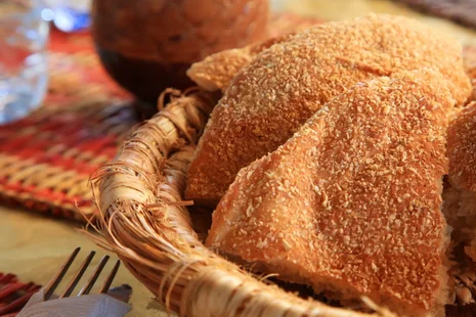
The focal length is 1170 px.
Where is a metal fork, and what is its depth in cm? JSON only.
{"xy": [80, 274], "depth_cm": 36.8}
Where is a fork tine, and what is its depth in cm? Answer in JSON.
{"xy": [59, 275], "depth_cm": 36.8}
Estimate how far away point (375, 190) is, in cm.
32.5
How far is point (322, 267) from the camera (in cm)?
31.7
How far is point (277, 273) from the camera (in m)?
0.322
